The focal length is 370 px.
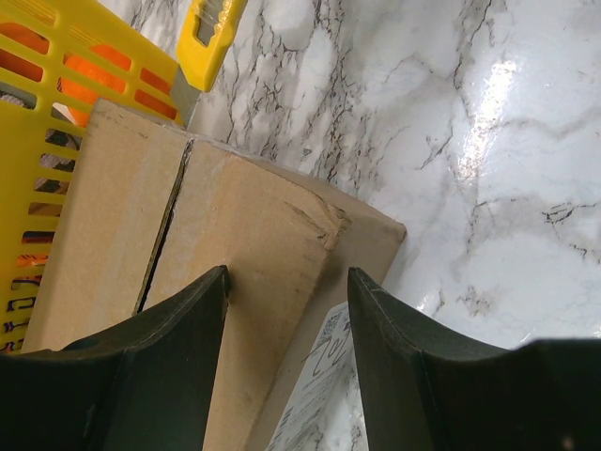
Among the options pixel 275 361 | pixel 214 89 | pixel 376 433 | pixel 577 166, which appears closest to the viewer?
pixel 376 433

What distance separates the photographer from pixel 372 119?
9.15 inches

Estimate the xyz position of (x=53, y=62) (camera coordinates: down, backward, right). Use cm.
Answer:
(-9.1, -19.8, -13.6)

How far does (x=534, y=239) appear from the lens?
0.189 metres

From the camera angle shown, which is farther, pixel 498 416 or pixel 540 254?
pixel 540 254

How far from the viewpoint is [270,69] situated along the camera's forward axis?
0.270 metres

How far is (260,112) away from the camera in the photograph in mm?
273

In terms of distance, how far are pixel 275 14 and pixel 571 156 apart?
0.216 meters

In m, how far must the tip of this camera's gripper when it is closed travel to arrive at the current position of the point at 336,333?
0.052

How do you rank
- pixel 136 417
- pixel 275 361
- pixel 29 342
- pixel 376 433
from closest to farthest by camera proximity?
pixel 136 417
pixel 376 433
pixel 275 361
pixel 29 342

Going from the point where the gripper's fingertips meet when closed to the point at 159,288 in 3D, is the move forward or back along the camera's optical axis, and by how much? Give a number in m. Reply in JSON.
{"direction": "forward", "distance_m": 0.021}

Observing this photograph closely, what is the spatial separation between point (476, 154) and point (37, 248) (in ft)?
0.880

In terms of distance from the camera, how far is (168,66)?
0.266 metres

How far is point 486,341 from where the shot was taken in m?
0.198

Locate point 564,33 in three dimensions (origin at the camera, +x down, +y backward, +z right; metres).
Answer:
(-0.100, -0.186, 0.134)

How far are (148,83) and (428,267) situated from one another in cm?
22.4

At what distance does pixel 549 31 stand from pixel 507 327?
0.512ft

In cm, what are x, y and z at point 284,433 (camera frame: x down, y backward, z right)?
(10.4, -18.7, -1.0)

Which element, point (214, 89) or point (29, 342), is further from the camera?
point (214, 89)

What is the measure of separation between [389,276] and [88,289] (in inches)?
6.66

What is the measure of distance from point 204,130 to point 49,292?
16.1cm

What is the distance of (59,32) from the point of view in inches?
7.70

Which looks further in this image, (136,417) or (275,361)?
(275,361)

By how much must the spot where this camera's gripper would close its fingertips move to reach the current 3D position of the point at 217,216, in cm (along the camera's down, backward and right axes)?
(-2.4, -0.5, -2.9)

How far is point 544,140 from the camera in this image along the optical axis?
18.9 cm

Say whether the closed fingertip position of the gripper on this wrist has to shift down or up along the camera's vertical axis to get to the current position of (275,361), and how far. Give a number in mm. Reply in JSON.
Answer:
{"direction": "down", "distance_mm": 31}

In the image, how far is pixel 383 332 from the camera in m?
0.084
